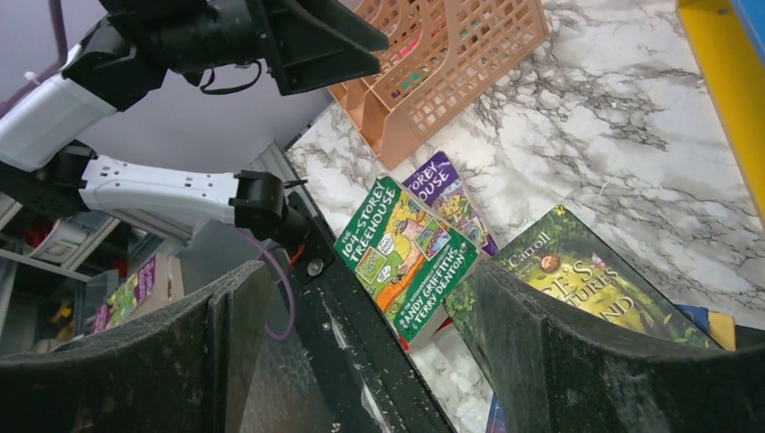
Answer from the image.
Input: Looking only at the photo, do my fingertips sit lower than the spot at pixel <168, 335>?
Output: no
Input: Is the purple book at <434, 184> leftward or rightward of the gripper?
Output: right
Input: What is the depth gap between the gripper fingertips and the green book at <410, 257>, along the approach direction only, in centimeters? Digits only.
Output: 18.2
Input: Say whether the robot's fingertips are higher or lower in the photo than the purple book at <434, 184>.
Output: lower
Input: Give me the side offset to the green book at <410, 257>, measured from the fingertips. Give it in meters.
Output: right by 0.036
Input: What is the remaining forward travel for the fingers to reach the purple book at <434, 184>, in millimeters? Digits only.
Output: 288
